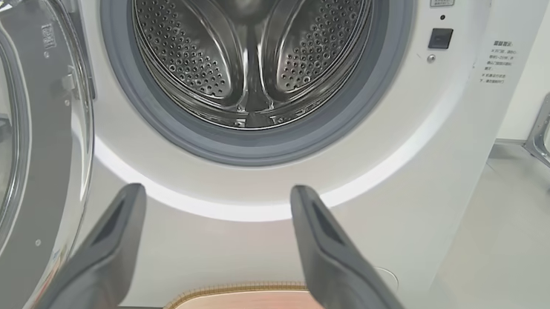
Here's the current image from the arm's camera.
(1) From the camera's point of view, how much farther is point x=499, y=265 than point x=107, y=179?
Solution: The distance from the camera to point x=499, y=265 exceeds that to point x=107, y=179 by 32.7 centimeters.
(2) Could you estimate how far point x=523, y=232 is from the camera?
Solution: From the viewpoint of this photo, point x=523, y=232 is 88.5 centimeters away.
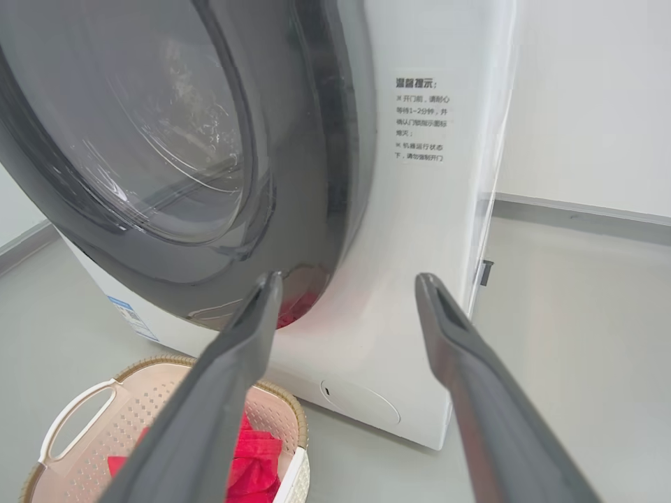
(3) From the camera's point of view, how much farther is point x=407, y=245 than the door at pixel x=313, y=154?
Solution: The distance from the camera to point x=407, y=245 exceeds that to the door at pixel x=313, y=154 by 5.6 centimeters.
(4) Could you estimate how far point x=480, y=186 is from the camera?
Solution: From the viewpoint of this photo, point x=480, y=186 is 21.2 centimeters away.
